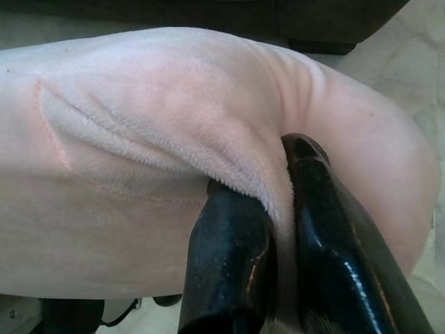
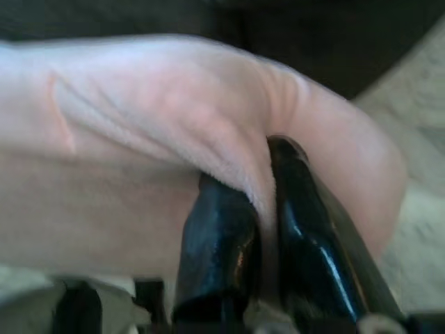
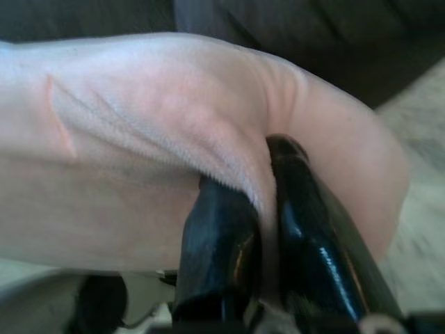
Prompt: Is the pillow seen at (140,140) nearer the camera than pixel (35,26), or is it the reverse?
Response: the pillow seen at (140,140)

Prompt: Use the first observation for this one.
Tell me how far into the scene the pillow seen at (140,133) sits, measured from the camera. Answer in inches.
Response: approximately 2.7 inches

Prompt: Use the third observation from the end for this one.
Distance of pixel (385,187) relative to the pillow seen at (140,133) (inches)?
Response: approximately 2.9 inches

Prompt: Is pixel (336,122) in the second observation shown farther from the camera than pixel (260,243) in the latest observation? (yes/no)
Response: yes

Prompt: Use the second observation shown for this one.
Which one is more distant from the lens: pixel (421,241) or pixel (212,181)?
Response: pixel (421,241)

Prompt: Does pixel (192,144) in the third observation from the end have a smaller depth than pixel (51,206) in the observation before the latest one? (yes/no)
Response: yes

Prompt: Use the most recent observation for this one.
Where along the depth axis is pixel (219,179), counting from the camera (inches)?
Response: approximately 2.6 inches

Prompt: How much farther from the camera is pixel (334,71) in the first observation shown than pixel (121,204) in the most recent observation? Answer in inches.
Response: 1.4 inches

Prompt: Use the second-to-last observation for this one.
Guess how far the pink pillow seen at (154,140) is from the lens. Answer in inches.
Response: approximately 2.7 inches

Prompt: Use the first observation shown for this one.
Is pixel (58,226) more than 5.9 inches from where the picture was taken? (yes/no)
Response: no

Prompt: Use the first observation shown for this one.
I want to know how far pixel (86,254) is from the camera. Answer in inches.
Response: approximately 4.3 inches

